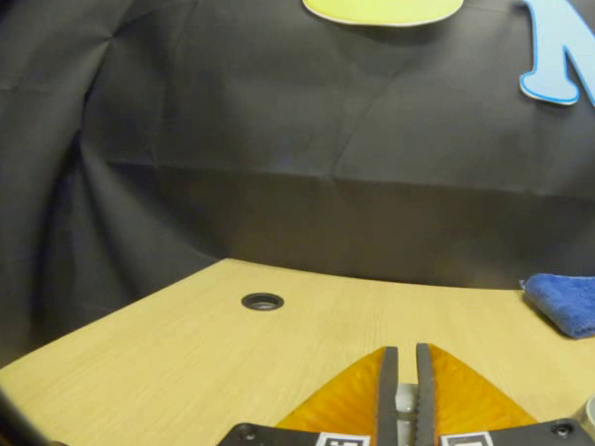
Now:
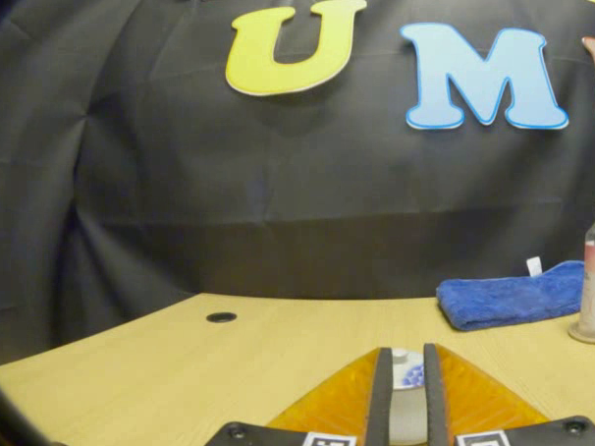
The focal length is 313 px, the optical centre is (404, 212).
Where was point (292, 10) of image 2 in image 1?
out of view
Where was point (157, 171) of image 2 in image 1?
[191, 101]
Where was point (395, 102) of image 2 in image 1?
[505, 63]
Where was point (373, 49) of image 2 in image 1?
[481, 3]
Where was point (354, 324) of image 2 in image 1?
[442, 321]
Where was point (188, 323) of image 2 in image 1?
[220, 308]
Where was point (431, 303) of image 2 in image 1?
[517, 298]
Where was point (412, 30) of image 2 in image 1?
out of view
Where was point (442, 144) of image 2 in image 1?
[552, 121]
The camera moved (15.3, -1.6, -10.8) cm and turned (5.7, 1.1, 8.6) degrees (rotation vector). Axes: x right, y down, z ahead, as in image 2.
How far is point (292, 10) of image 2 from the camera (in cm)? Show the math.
Match in image 1: out of view, so can't triangulate
Depth by eye ≈ 61.8 cm
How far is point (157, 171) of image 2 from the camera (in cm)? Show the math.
Match in image 1: (191, 101)
Lens distortion: too large to triangulate
Depth by eye ≈ 57.2 cm
